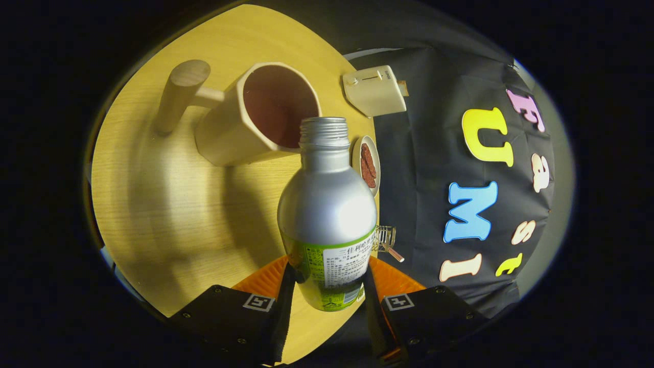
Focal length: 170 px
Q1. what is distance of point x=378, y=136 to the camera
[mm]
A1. 729mm

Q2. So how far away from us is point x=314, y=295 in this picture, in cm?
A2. 11cm

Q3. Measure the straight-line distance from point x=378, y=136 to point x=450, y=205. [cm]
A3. 49cm

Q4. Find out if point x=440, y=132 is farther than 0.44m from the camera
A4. yep

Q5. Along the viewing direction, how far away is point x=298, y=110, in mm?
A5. 165mm

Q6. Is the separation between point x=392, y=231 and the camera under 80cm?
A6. yep

